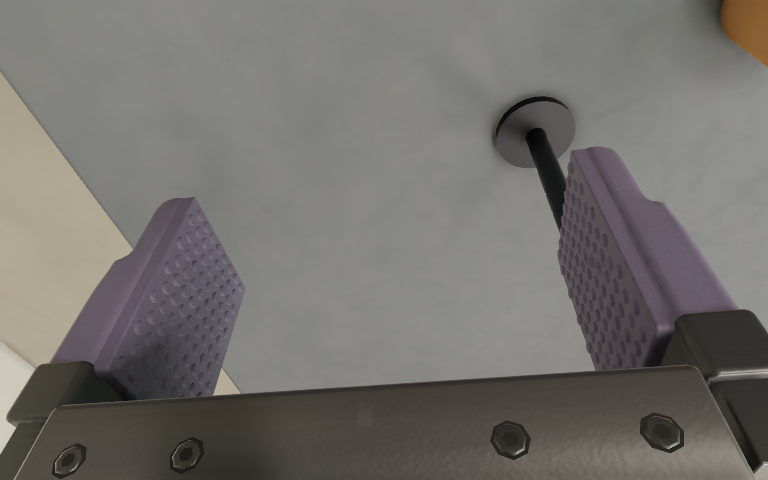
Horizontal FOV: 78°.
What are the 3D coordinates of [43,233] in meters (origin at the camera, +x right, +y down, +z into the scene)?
(-1.189, -0.023, 1.651)

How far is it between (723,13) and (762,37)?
4.5 centimetres

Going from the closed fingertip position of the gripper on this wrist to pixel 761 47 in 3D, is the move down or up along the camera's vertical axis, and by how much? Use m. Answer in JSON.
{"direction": "up", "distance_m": 0.111}

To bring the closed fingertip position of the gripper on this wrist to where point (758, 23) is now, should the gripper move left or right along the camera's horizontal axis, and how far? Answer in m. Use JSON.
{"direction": "right", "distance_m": 0.220}

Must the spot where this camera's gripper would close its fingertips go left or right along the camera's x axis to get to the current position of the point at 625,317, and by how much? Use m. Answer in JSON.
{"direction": "right", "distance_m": 0.044}

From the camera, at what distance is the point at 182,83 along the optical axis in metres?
0.356

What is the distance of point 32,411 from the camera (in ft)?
0.264

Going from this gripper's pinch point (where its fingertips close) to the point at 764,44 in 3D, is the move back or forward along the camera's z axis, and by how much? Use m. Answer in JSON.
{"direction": "forward", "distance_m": 0.145}

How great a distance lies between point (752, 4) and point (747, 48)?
0.090 ft

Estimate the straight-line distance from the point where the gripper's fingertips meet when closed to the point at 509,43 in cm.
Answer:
25.5

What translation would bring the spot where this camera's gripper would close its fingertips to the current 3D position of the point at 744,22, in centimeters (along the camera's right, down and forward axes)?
(22.1, -13.0, 15.9)

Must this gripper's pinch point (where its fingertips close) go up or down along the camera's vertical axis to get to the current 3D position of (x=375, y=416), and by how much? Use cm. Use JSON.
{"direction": "down", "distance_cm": 2.7}

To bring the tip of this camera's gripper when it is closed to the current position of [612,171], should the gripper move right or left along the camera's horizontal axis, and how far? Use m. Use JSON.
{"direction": "right", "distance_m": 0.049}

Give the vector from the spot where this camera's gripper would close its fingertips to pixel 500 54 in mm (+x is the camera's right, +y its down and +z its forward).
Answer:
(82, -128, 204)

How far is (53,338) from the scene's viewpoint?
6.872 ft

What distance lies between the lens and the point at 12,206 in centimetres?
156.9

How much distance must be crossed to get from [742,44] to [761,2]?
3.1 centimetres

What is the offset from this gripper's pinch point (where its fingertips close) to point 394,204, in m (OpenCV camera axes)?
(0.009, -0.029, 0.301)

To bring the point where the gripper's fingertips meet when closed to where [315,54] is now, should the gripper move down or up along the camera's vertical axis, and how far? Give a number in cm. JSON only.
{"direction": "up", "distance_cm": 13.0}

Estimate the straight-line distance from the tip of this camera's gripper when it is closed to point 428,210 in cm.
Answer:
30.8
